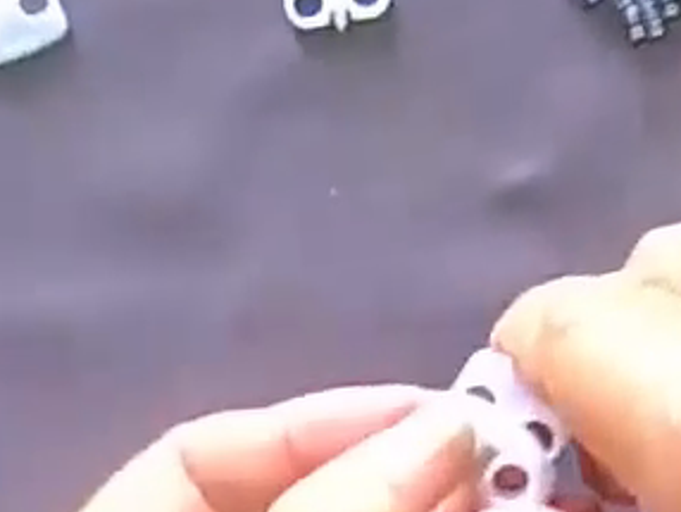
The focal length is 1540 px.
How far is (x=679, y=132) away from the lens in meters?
0.27

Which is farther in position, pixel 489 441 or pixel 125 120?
pixel 125 120

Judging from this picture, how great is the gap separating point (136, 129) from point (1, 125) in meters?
0.02

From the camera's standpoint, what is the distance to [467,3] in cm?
27.3

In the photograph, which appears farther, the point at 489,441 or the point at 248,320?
the point at 248,320

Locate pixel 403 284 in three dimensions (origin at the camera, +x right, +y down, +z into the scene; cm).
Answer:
(1.1, 0.5, 26.8)

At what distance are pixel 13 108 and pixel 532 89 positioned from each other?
3.58 inches

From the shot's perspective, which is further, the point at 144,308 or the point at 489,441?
the point at 144,308

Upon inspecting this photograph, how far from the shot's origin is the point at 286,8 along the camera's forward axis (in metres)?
0.27

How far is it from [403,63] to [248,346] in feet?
0.18

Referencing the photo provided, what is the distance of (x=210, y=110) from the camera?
27.1cm

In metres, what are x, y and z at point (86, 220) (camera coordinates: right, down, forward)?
(-0.044, -0.006, 0.269)

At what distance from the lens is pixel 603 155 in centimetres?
27.0

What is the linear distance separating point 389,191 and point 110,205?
0.05 meters

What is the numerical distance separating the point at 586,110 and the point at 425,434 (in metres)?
0.08

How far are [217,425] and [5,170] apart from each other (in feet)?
0.21

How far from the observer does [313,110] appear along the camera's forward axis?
0.893 feet

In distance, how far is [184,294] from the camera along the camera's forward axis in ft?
0.87

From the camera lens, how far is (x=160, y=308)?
0.874 ft

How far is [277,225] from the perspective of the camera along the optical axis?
0.881 feet

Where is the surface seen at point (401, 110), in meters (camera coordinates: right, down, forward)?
(0.011, -0.025, 0.272)
